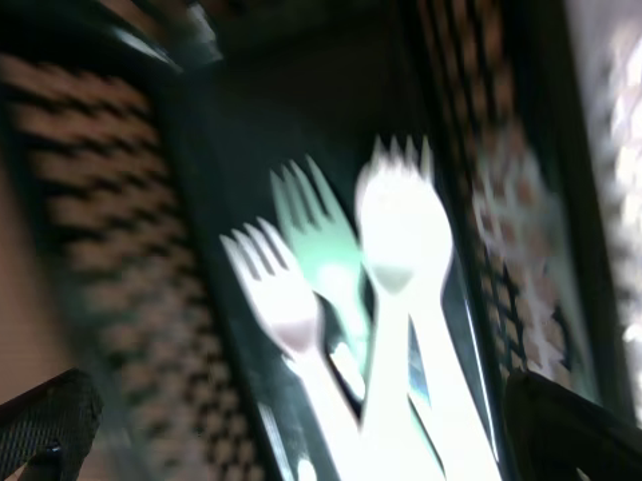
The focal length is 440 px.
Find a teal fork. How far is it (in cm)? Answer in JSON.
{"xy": [317, 233], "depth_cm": 18.2}
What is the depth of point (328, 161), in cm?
17.7
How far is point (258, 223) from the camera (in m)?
0.18
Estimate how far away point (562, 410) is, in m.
0.07
